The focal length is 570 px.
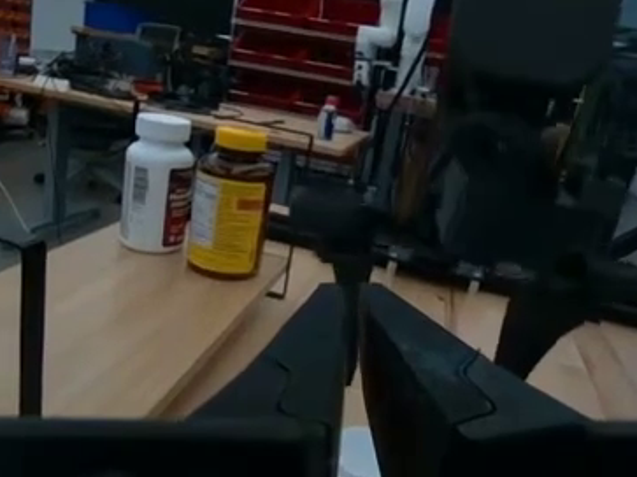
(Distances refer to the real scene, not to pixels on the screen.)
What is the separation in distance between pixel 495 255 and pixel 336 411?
193 mm

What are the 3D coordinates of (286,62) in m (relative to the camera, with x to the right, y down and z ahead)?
(-0.203, -1.128, 3.589)

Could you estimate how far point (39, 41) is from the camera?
461.1 centimetres

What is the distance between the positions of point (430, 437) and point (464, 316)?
0.617 metres

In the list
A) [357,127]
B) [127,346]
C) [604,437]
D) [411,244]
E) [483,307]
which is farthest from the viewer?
[357,127]

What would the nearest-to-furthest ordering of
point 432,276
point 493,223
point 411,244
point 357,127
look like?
point 493,223 → point 411,244 → point 432,276 → point 357,127

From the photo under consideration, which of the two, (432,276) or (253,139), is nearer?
(253,139)

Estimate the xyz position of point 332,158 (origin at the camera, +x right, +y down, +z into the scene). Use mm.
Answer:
(55, -322, 2279)

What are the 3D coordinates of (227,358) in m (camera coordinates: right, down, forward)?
(-0.077, 0.101, 0.484)

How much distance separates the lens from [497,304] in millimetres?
721

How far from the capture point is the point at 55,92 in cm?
246.1

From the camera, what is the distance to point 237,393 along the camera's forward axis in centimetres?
6.5

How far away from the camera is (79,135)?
2.825 metres

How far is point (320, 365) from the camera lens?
7.2 cm

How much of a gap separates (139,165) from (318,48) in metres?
3.291

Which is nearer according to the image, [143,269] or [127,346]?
[127,346]

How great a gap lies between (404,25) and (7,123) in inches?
135.57

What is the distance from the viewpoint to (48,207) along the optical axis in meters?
2.868

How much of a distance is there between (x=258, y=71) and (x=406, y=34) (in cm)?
127.0

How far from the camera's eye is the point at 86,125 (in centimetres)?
281.6

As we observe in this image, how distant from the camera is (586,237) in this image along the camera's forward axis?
0.237m

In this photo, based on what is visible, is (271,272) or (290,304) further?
(290,304)

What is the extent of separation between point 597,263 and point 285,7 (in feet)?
12.558
